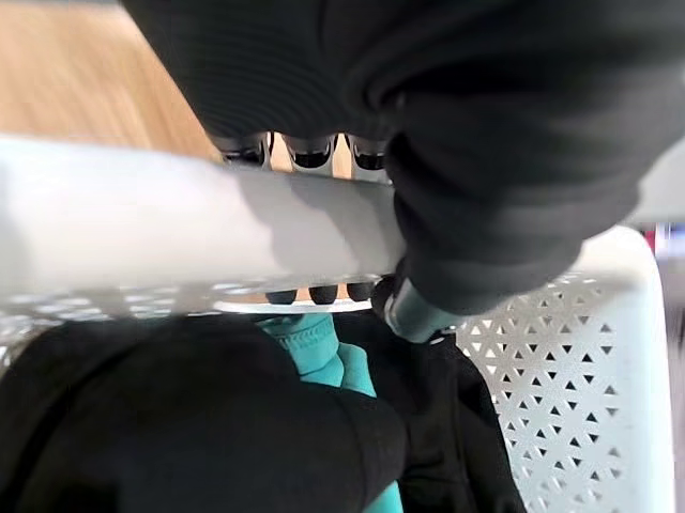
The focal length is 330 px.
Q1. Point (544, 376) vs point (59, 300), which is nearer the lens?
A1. Point (59, 300)

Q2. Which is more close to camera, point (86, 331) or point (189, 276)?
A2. Point (189, 276)

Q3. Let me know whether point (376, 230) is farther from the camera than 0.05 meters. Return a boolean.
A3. True

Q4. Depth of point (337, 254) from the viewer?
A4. 0.088 meters

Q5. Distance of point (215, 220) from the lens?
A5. 0.073 meters

